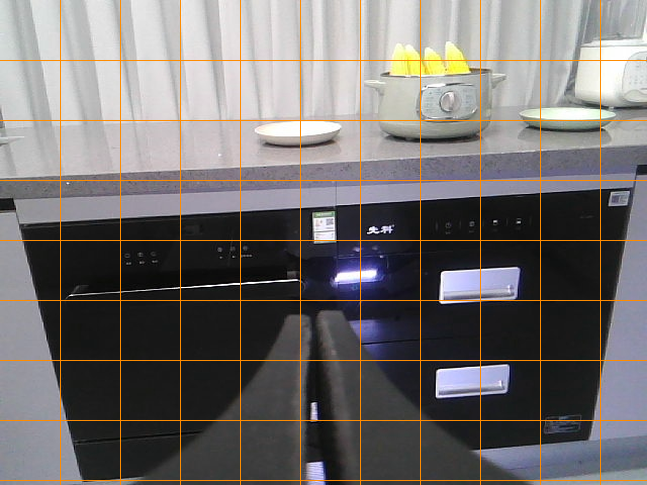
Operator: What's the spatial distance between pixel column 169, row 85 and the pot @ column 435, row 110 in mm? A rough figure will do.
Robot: 847
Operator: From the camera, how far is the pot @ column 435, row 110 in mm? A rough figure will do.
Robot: 1010
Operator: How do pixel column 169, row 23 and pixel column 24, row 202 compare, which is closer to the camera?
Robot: pixel column 24, row 202
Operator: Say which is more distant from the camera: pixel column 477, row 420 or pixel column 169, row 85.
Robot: pixel column 169, row 85
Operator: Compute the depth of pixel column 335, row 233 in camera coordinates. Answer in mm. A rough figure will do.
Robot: 990
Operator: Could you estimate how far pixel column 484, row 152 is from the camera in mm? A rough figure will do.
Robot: 952
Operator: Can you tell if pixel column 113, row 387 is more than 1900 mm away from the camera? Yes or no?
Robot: no
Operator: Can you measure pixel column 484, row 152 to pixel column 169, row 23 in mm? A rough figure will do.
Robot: 986
